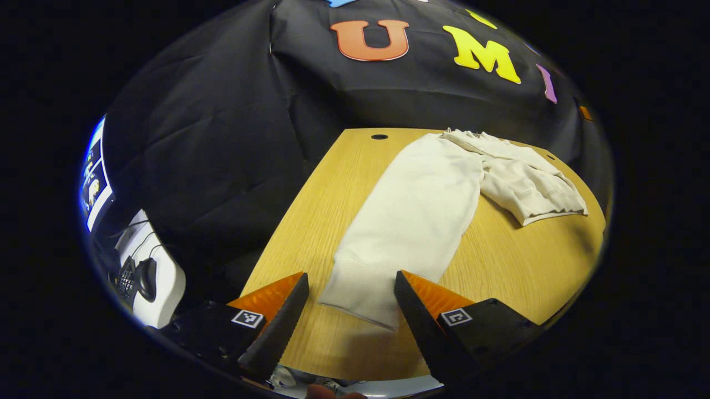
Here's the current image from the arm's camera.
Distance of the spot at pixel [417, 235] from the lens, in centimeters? Roughly 18.6 centimeters.
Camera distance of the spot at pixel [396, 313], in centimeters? Roughly 11.8 centimeters.
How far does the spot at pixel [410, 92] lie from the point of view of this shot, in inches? Roughly 20.1 inches.
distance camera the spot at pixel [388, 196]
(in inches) Roughly 9.8 inches.
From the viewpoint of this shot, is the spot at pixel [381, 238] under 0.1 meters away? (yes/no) No.
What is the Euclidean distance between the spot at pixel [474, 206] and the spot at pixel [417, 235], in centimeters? Roughly 10.3 centimeters.
